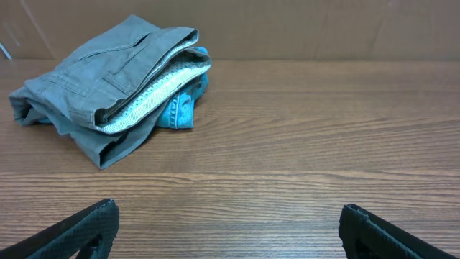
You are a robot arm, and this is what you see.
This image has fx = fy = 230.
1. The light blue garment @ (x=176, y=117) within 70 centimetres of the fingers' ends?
Yes.
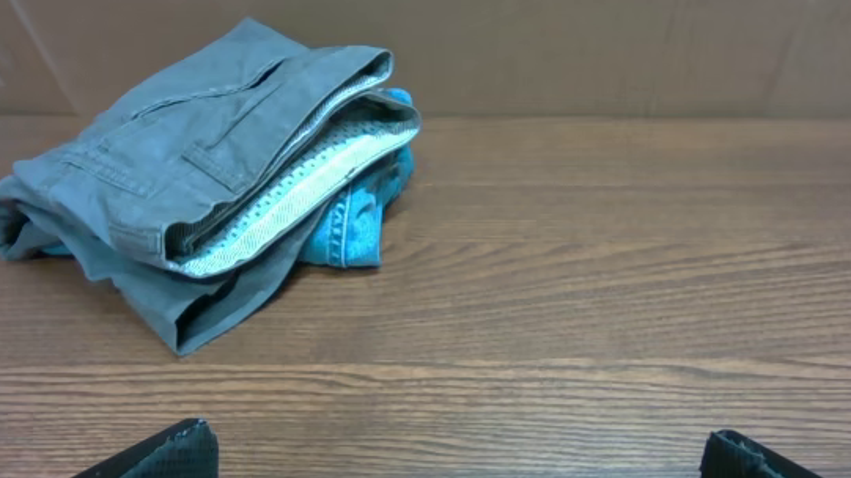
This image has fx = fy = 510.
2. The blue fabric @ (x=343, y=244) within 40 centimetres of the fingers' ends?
Yes.
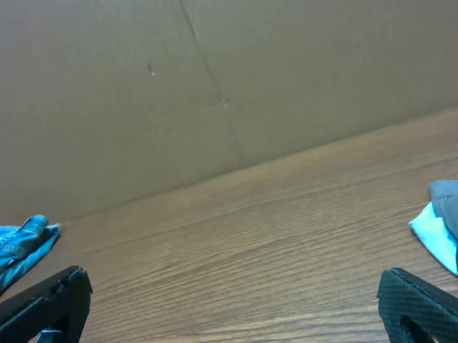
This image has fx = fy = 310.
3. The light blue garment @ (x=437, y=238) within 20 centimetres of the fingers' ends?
No.
